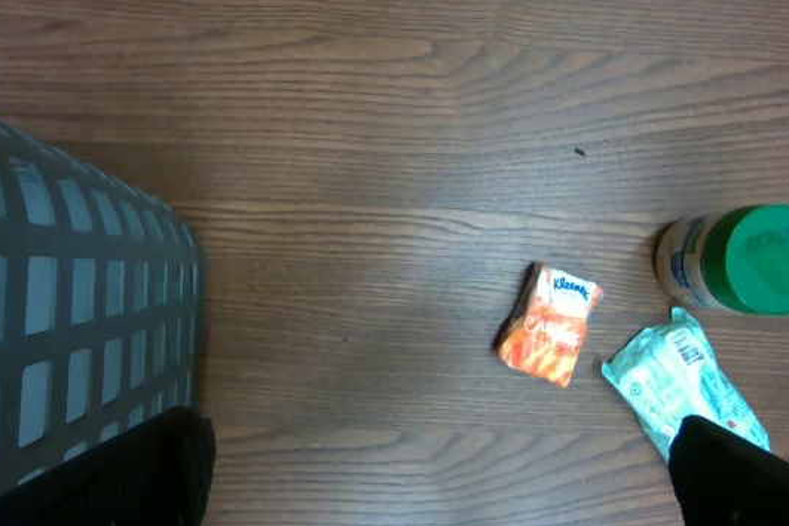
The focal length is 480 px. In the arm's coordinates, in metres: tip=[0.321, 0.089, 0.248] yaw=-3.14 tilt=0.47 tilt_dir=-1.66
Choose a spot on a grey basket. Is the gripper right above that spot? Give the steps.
Grey basket: pixel (85, 265)
Going straight down, the gripper lands at: (419, 316)
Error right in the image ~ -0.137 m
Error up in the image ~ 0.033 m
Image right, in the arm's axes = (cos(yaw), sin(yaw)) = (cos(-3.14), sin(-3.14)) = (-1.000, -0.002)
Image up, in the arm's axes = (-sin(yaw), cos(yaw)) = (0.002, -1.000)
Move = error right * image right + error up * image up = -0.137 * (-1.000, -0.002) + 0.033 * (0.002, -1.000) = (0.137, -0.033) m
Goal = tip + move = (0.321, 0.089) + (0.137, -0.033) = (0.458, 0.056) m
Length of the move = sqrt(0.137**2 + (-0.033)**2) = 0.141 m
Lined up (within 0.02 m)? 0.141 >= 0.02, so no
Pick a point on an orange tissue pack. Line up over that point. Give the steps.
Orange tissue pack: pixel (547, 324)
Going straight down, the gripper lands at: (419, 316)
Error right in the image ~ 0.086 m
Error up in the image ~ -0.001 m
Image right, in the arm's axes = (cos(yaw), sin(yaw)) = (cos(-3.14), sin(-3.14)) = (-1.000, -0.002)
Image up, in the arm's axes = (-sin(yaw), cos(yaw)) = (0.002, -1.000)
Move = error right * image right + error up * image up = 0.086 * (-1.000, -0.002) + (-0.001) * (0.002, -1.000) = (-0.086, 0.001) m
Goal = tip + move = (0.321, 0.089) + (-0.086, 0.001) = (0.235, 0.090) m
Length of the move = sqrt((-0.086)**2 + 0.001**2) = 0.086 m
Lined up already (within 0.02 m)? 0.086 >= 0.02, so no
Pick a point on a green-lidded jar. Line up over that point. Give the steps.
Green-lidded jar: pixel (745, 257)
Going straight down, the gripper lands at: (419, 316)
Error right in the image ~ 0.186 m
Error up in the image ~ 0.044 m
Image right, in the arm's axes = (cos(yaw), sin(yaw)) = (cos(-3.14), sin(-3.14)) = (-1.000, -0.002)
Image up, in the arm's axes = (-sin(yaw), cos(yaw)) = (0.002, -1.000)
Move = error right * image right + error up * image up = 0.186 * (-1.000, -0.002) + 0.044 * (0.002, -1.000) = (-0.186, -0.044) m
Goal = tip + move = (0.321, 0.089) + (-0.186, -0.044) = (0.135, 0.045) m
Length of the move = sqrt((-0.186)**2 + (-0.044)**2) = 0.191 m
Lined up already (within 0.02 m)? 0.191 >= 0.02, so no
